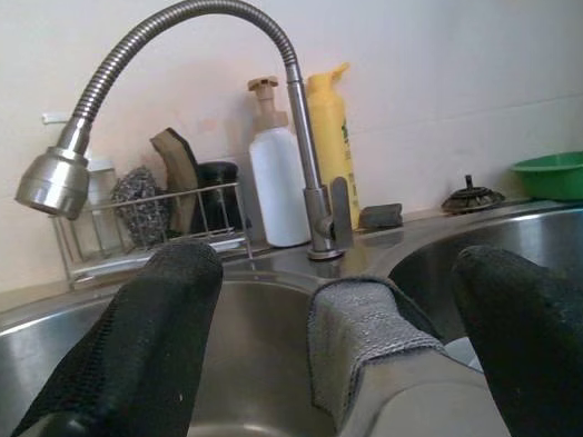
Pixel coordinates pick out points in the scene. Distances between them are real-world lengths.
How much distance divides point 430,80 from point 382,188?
0.15m

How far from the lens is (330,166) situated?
0.54 meters

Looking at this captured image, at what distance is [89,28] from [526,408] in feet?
1.93

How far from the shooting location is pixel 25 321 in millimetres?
442

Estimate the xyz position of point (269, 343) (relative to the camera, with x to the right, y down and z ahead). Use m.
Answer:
(-0.021, 0.121, 0.443)

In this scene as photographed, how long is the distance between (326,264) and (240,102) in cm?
23.8

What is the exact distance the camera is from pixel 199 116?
56.0 centimetres

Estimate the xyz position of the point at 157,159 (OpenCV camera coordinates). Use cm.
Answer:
(-16.3, -7.2, 55.7)

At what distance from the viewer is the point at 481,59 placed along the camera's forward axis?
1.945 ft

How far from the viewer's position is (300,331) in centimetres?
40.7

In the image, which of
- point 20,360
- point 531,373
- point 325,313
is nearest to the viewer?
point 531,373

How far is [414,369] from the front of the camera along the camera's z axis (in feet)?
0.76

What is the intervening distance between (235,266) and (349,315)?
217 mm

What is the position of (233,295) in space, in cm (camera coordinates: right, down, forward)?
(-5.9, 7.8, 46.5)

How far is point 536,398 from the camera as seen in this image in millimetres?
70

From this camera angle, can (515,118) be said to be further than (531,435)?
Yes

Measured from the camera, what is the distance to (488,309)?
0.09 metres

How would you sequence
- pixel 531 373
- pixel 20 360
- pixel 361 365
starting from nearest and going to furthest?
pixel 531 373 < pixel 361 365 < pixel 20 360

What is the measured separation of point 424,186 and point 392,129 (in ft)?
0.29

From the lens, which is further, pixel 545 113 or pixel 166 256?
pixel 545 113

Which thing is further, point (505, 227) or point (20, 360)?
point (505, 227)

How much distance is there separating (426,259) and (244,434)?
0.858ft

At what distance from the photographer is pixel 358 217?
569 mm
